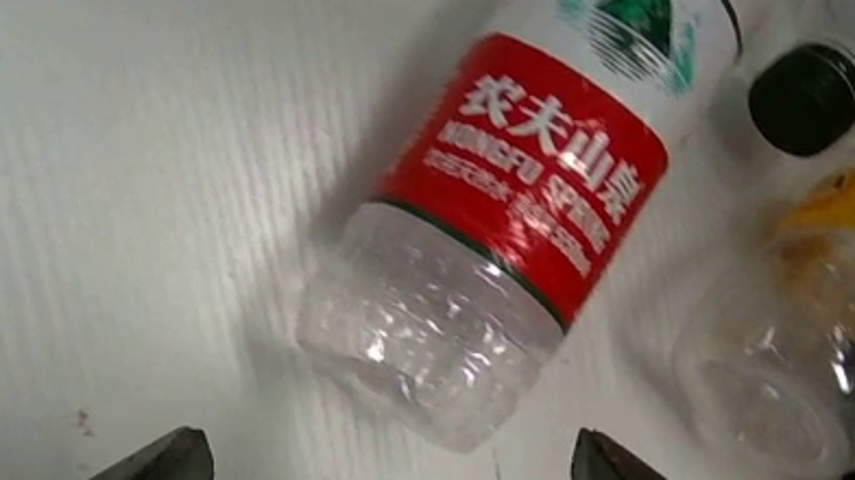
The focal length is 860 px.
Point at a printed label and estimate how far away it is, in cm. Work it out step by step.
Pixel: (539, 156)
Edge pixels: (477, 44), (663, 169)
Size in pixels = sqrt((663 - 477)^2 + (169 - 44)^2) = 224 px
Actual size ≈ 5.5 cm
Distance = focal length * actual size / size in pixels = 860 * 5.5 / 224 = 21.1 cm
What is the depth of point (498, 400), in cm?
20.0
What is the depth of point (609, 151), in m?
0.198
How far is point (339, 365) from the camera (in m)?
0.197
